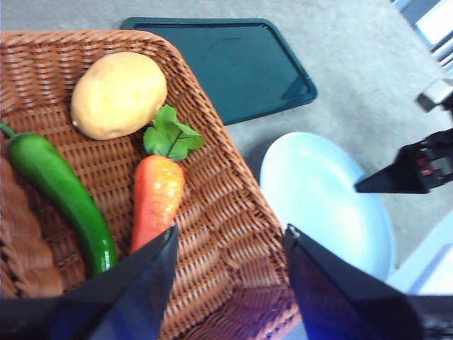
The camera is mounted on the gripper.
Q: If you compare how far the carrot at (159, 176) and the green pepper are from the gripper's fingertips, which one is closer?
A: the carrot
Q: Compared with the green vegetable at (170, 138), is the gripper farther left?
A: no
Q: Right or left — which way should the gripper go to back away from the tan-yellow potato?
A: right
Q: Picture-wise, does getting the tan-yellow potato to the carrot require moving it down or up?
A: down
